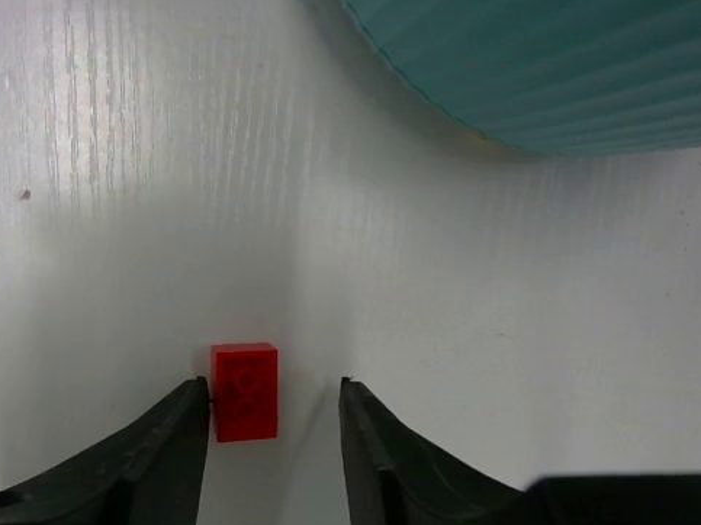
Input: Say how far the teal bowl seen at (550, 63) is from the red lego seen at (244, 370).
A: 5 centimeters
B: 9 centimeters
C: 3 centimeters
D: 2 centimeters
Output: B
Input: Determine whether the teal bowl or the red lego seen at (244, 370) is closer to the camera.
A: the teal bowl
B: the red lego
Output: A
